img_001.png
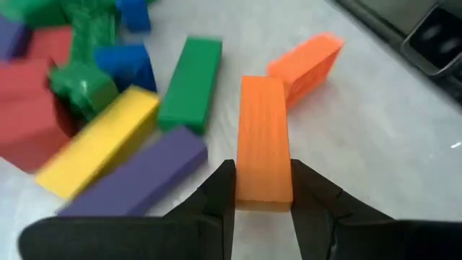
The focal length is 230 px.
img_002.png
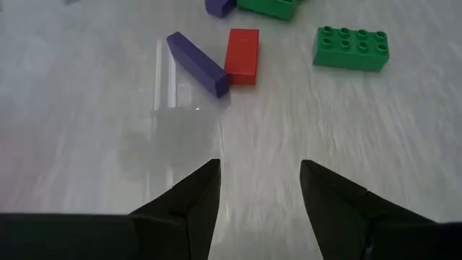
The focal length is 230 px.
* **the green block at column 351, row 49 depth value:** 8.4 inches
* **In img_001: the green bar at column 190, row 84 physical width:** 1.2 inches
